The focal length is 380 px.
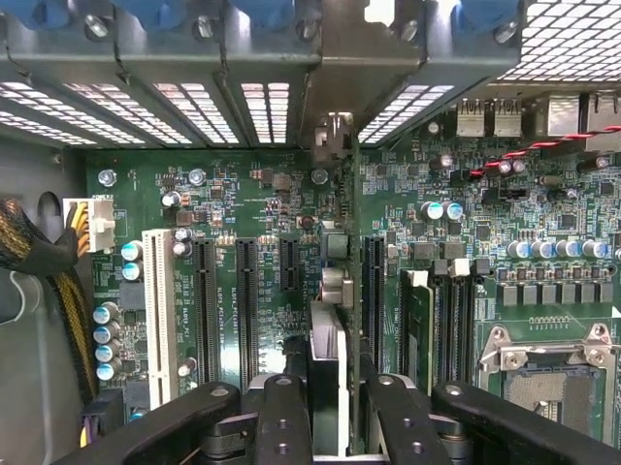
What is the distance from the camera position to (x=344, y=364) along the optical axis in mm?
116

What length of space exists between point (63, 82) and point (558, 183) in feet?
0.696

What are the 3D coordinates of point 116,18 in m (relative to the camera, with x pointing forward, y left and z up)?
(0.072, 0.037, 0.042)

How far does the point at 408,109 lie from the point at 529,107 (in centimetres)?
9.3

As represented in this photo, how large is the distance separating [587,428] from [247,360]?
186 mm

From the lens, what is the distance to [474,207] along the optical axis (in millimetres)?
193

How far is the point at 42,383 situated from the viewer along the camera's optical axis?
15.6 centimetres

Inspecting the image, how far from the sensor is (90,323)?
0.178 metres

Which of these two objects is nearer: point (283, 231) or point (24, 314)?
point (24, 314)

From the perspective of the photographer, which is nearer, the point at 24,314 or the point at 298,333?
the point at 24,314

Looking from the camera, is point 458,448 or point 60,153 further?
point 60,153

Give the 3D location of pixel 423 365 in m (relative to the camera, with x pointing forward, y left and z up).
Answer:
(0.172, -0.052, -0.058)

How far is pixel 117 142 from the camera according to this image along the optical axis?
0.163 meters

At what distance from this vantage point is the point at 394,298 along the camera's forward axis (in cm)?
19.3

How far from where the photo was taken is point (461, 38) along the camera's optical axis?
7.7 centimetres

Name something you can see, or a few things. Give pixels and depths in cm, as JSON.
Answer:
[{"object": "gpu", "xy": [330, 330], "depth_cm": 12.4}, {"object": "CPU socket", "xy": [548, 372], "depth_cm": 19.9}, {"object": "green motherboard", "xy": [253, 203], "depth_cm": 18.5}]

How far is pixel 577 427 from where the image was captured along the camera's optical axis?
203 millimetres

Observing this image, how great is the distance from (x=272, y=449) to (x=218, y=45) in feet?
0.263
